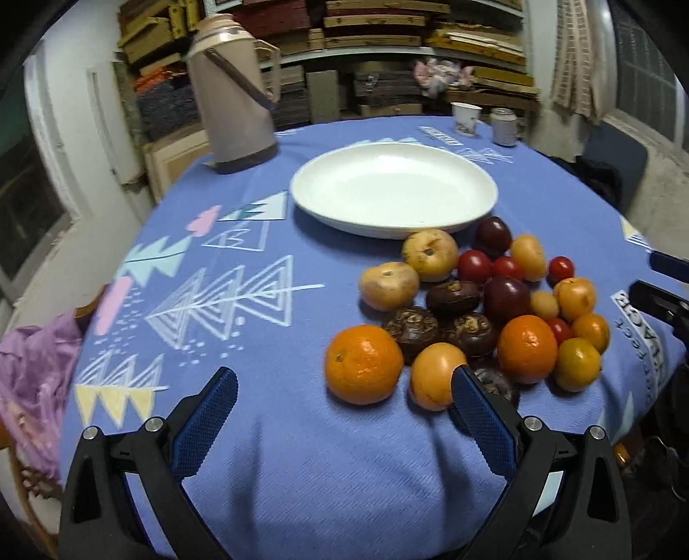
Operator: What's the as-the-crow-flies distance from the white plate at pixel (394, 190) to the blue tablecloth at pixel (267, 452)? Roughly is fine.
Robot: 32 centimetres
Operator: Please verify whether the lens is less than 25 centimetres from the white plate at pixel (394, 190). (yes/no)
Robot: no
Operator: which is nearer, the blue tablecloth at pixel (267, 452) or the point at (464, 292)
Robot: the blue tablecloth at pixel (267, 452)
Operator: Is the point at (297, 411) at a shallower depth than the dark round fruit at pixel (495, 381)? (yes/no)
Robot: no
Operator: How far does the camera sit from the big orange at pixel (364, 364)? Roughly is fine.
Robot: 14 centimetres
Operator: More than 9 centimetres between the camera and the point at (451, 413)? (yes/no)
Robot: yes
